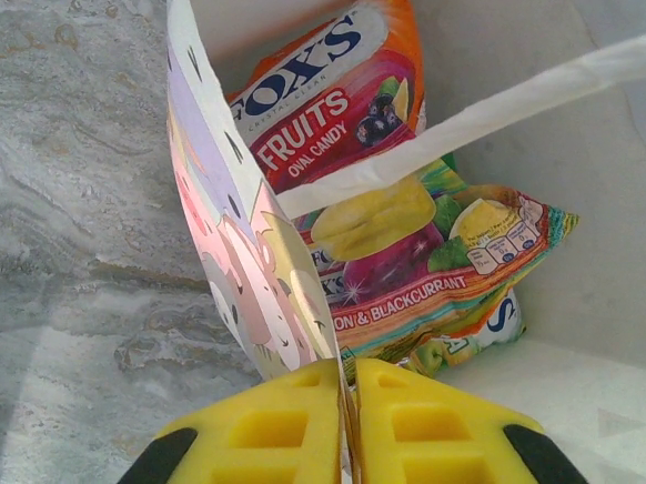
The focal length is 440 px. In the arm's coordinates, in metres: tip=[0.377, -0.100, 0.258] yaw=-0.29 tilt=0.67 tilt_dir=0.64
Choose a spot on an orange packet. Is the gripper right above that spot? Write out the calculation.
Orange packet: at (335, 84)
Going straight down, the gripper lands at: (203, 290)
Gap right in the picture: about 0.024 m
Gap up in the picture: about 0.090 m
Picture right, in the arm's axes = (cos(yaw), sin(yaw)) = (cos(-0.29), sin(-0.29)) = (0.958, -0.286)
Picture up, in the arm's axes = (-sin(yaw), cos(yaw)) = (0.286, 0.958)
Move = gap right * picture right + gap up * picture up = 0.024 * (0.958, -0.286) + 0.090 * (0.286, 0.958) = (0.049, 0.079) m
New position = tip + move = (0.377, -0.100) + (0.049, 0.079) = (0.426, -0.021) m
Distance to move = sqrt(0.049^2 + 0.079^2) = 0.093 m
Lined up (within 0.02 m)? 0.093 >= 0.02, so no
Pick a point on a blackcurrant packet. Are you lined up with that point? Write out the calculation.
Blackcurrant packet: at (424, 251)
Going straight down, the gripper lands at: (203, 290)
Gap right in the picture: about 0.058 m
Gap up in the picture: about 0.028 m
Picture right, in the arm's axes = (cos(yaw), sin(yaw)) = (cos(-0.29), sin(-0.29)) = (0.958, -0.286)
Picture up, in the arm's axes = (-sin(yaw), cos(yaw)) = (0.286, 0.958)
Move = gap right * picture right + gap up * picture up = 0.058 * (0.958, -0.286) + 0.028 * (0.286, 0.958) = (0.064, 0.010) m
New position = tip + move = (0.377, -0.100) + (0.064, 0.010) = (0.441, -0.090) m
Distance to move = sqrt(0.064^2 + 0.010^2) = 0.065 m
Lined up (within 0.02 m)? 0.065 >= 0.02, so no
